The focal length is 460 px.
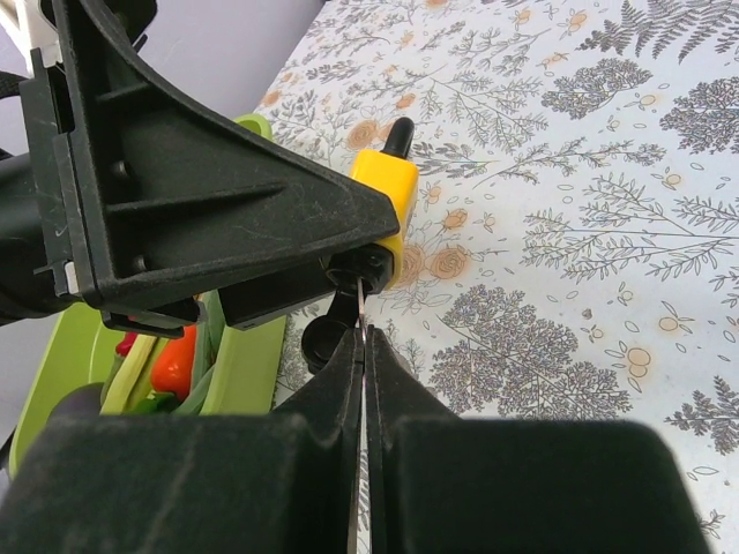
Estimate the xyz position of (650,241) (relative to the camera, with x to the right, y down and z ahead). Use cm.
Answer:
(16.9, -2.4, 27.0)

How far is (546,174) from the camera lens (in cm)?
33.1

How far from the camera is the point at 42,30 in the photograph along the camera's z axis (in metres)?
0.148

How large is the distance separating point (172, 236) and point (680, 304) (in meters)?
0.257

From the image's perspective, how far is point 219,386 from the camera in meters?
0.299

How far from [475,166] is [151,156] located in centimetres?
28.7

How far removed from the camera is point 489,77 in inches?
16.19

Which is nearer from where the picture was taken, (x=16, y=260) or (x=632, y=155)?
(x=16, y=260)

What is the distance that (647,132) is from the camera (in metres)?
0.304

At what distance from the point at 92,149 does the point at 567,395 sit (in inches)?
9.92

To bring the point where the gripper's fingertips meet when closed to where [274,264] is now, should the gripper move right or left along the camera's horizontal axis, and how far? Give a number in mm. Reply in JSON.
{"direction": "left", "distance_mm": 26}

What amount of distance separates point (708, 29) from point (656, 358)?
244mm

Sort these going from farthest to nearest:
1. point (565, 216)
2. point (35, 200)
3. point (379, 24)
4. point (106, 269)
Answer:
1. point (379, 24)
2. point (565, 216)
3. point (35, 200)
4. point (106, 269)

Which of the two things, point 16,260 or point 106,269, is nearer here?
point 106,269

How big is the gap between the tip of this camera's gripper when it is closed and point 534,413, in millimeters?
159

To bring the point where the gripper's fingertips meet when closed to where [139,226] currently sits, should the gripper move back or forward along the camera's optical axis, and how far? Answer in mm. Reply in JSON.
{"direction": "back", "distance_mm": 22}

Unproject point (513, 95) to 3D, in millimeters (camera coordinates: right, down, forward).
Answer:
(122, -160, 385)

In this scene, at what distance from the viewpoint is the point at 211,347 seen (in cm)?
32.5

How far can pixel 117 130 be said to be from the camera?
5.29 inches

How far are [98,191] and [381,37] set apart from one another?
51.6 cm

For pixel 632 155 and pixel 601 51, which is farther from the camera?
pixel 601 51

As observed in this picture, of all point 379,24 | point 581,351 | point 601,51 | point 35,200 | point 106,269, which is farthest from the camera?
point 379,24

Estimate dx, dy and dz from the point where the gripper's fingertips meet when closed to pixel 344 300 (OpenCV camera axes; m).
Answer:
(-0.008, -0.012, 0.027)

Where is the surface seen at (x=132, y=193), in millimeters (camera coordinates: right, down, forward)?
(-69, -26, 131)

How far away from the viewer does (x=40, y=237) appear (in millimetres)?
145

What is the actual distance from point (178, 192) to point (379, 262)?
65mm

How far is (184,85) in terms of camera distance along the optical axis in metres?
0.617
